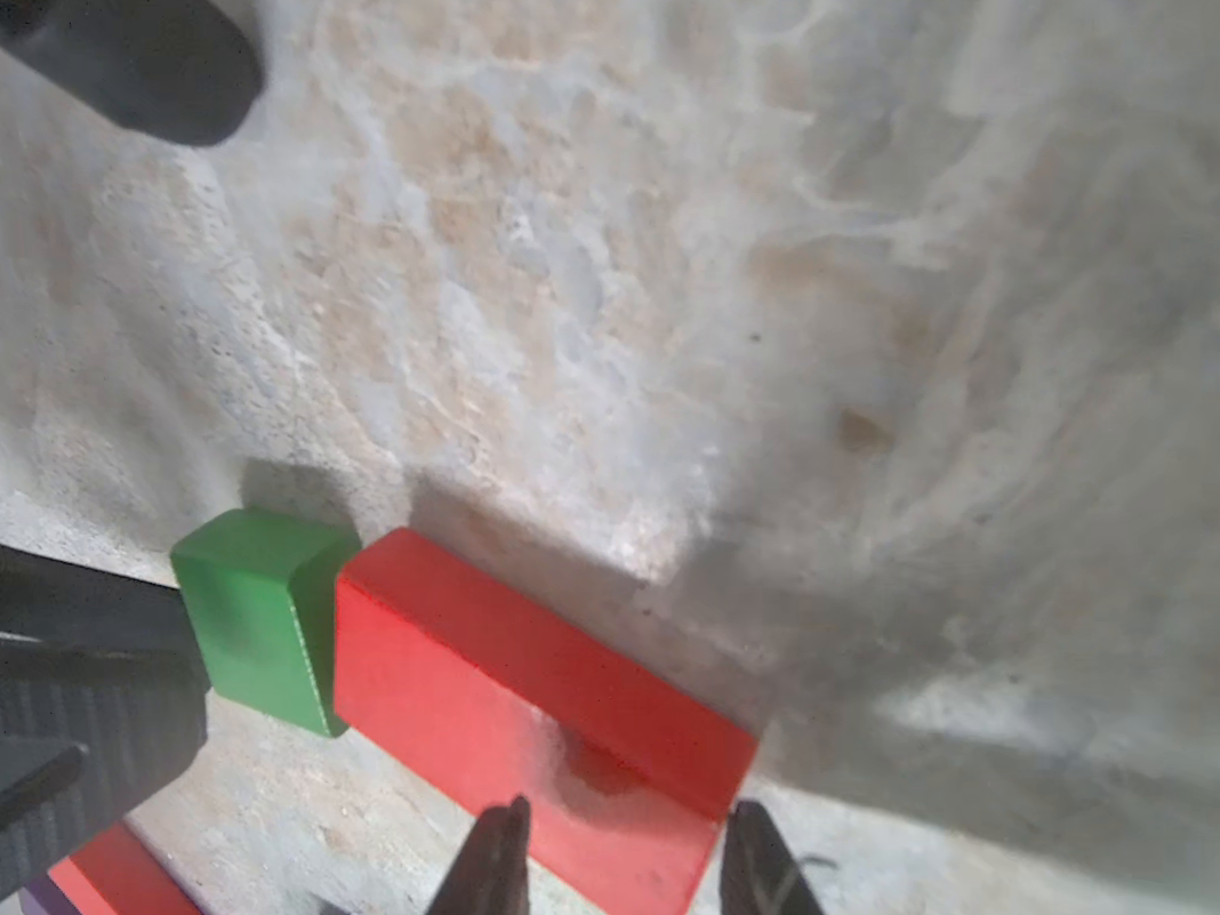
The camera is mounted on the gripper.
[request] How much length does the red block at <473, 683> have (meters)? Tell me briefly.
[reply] Estimated 0.061m.
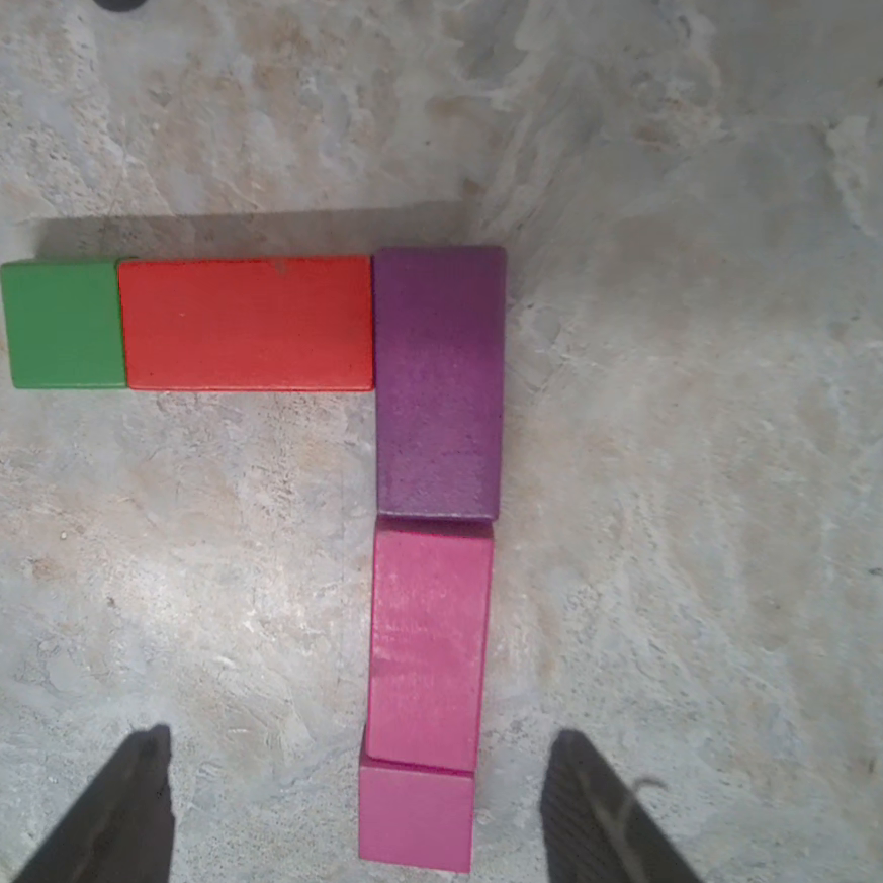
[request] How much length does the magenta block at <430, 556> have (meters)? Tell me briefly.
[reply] Estimated 0.062m.
